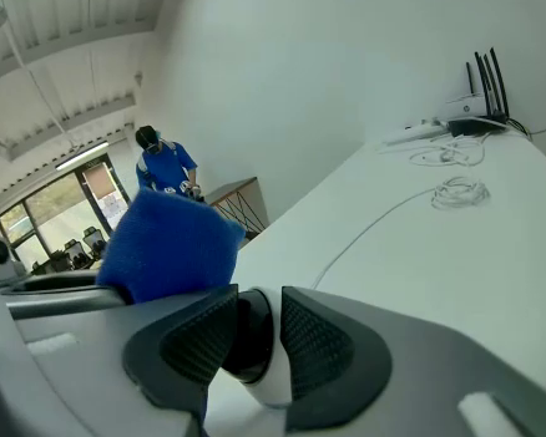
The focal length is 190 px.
cloth pixel: (x=166, y=245)
